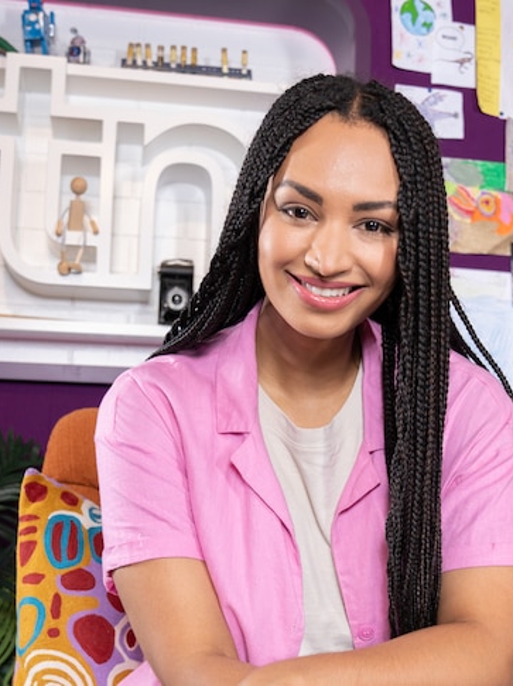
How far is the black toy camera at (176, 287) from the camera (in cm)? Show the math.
Edges: (171, 258), (171, 324)
Actual span ≈ 18.7 cm
Span in pixels = 324 − 258 = 66 px
Focal length ≈ 1000 px
Distance from the camera = focal length × actual span / span in pixels = 1000 × 18.7 / 66 = 283.3 cm
